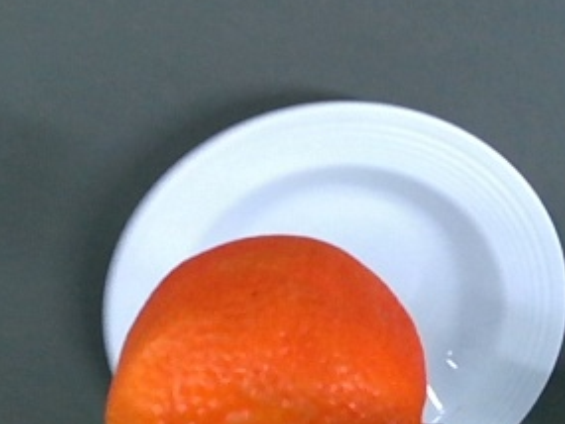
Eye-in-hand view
plate position in the image - [468, 258]
orange pixel - [266, 417]
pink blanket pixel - No pink blanket visible
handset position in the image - Can't see any handset
